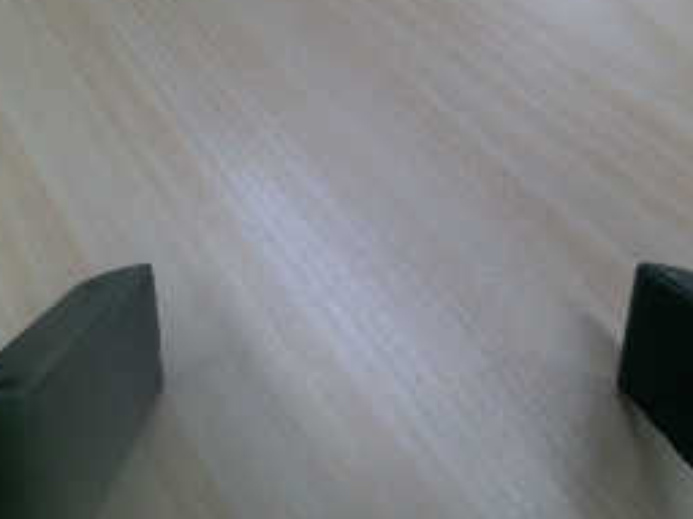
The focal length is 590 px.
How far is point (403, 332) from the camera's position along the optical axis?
10.7 cm

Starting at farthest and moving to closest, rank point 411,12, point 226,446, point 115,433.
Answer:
1. point 411,12
2. point 226,446
3. point 115,433

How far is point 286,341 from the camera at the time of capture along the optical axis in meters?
0.106

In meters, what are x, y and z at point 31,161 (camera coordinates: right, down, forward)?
(-0.068, -0.021, 0.125)

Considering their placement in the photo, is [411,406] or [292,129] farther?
[292,129]

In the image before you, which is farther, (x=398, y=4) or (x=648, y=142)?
(x=398, y=4)

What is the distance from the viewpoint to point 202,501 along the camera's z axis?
93 mm

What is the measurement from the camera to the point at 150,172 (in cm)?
12.4

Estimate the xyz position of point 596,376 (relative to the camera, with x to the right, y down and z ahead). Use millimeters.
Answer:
(44, 20, 103)

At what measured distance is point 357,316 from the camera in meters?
0.108

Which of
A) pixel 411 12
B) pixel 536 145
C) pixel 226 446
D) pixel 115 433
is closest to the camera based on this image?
pixel 115 433

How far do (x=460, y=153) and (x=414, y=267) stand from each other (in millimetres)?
30

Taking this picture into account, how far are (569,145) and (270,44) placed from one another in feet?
0.240

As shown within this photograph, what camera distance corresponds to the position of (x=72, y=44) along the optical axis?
0.143 m

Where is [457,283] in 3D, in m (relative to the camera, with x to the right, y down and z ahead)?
(0.021, 0.005, 0.112)

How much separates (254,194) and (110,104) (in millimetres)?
43

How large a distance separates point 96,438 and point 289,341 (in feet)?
0.137

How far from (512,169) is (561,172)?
0.033 feet

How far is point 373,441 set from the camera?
0.097 m

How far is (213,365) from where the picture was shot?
10.4cm

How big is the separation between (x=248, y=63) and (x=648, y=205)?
93 millimetres

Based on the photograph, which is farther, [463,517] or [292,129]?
[292,129]

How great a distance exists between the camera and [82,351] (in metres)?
0.067
